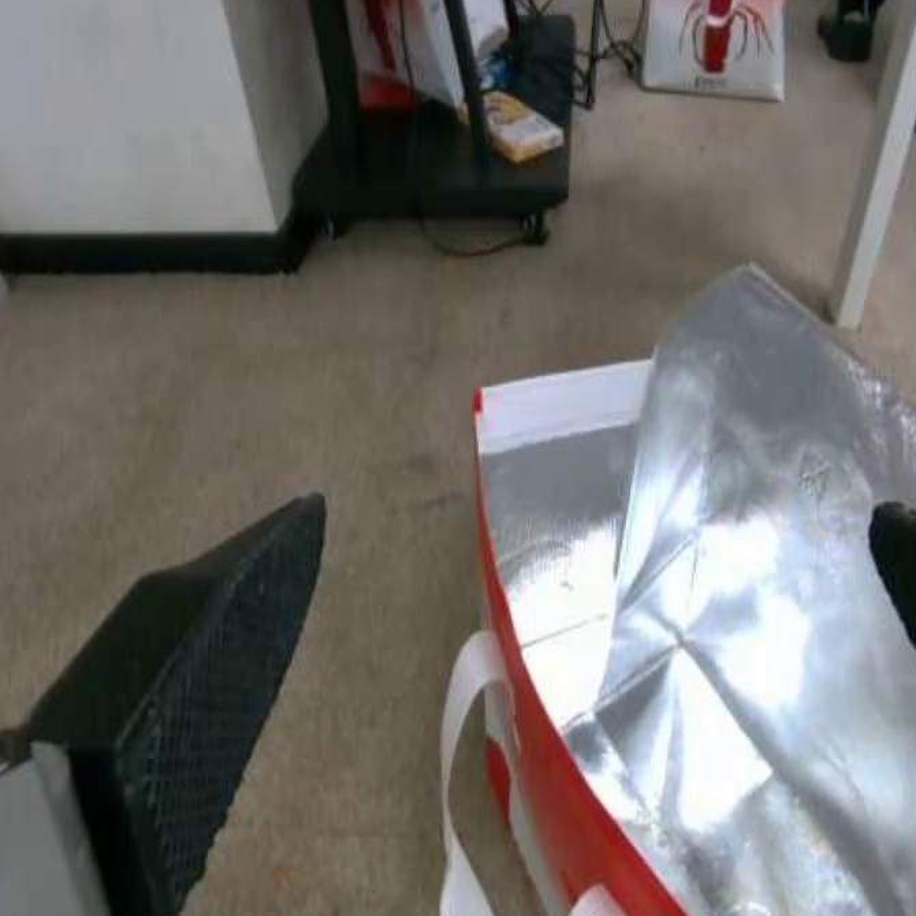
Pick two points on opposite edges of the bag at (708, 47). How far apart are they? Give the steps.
Physical size ≈ 26.6 cm
Edge pixels: (645, 47), (784, 47)
Size in the image = 784 - 645 = 139 px
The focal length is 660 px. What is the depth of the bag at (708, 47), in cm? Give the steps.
Depth = focal length * physical size / size in the image = 660 * 26.6 / 139 = 126.3 cm
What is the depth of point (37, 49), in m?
0.818
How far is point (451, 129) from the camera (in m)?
1.072
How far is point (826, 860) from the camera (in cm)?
45.6
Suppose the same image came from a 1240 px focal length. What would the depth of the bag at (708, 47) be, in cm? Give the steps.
Depth = focal length * physical size / size in the image = 1240 * 26.6 / 139 = 237.3 cm
